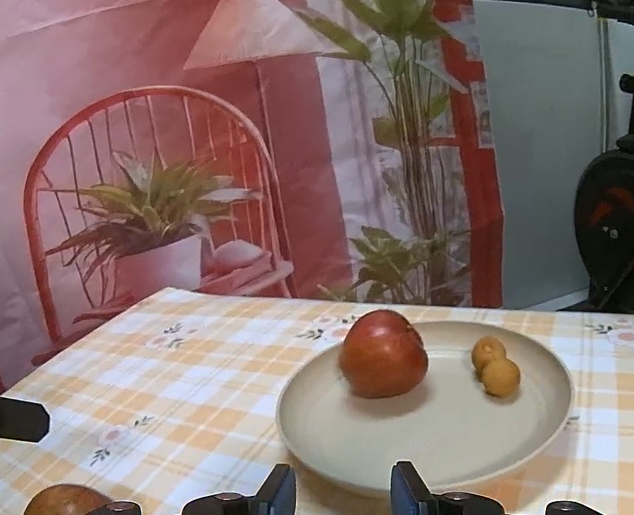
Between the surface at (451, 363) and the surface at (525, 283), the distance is 49 in.
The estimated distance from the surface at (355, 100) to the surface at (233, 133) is 9 in.
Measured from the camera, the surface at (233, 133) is 31 in away.
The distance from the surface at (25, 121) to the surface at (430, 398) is 26 in.
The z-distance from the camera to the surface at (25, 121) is 25 in.
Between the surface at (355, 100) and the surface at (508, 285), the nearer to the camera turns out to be the surface at (355, 100).
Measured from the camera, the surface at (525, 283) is 58 in away.
